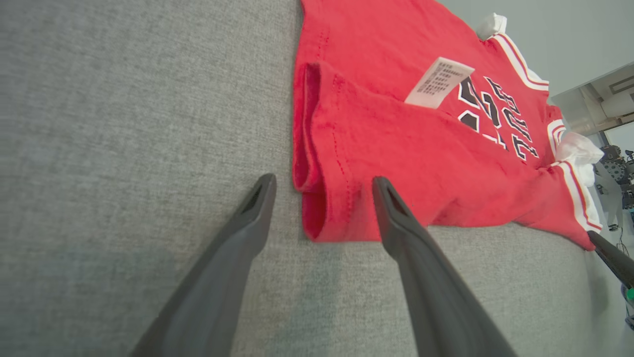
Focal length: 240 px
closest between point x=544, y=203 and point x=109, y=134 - point x=109, y=134
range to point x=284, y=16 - 13.2 cm
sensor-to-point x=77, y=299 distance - 6.6 cm
